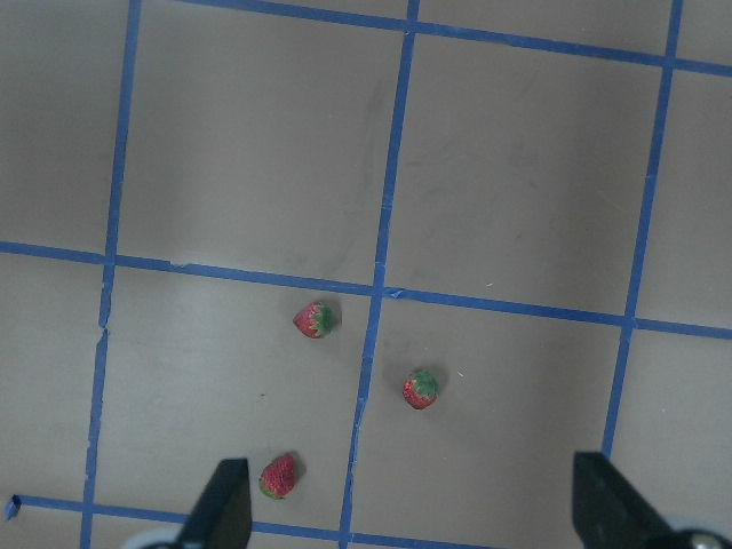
<question>What is the depth value of pixel x=375, y=408 in centimeters?</question>
<answer>About 50 centimetres.</answer>
<question>What is the depth value of pixel x=623, y=507 in centimeters?</question>
<answer>About 12 centimetres.</answer>
<question>What is the depth value of pixel x=588, y=244 in centimeters?</question>
<answer>About 49 centimetres.</answer>
<question>What is the depth value of pixel x=604, y=118 in centimeters?</question>
<answer>About 48 centimetres.</answer>
<question>What is the depth value of pixel x=446, y=363 in centimeters?</question>
<answer>About 49 centimetres.</answer>
<question>What is the depth value of pixel x=398, y=406 in centimeters?</question>
<answer>About 50 centimetres.</answer>
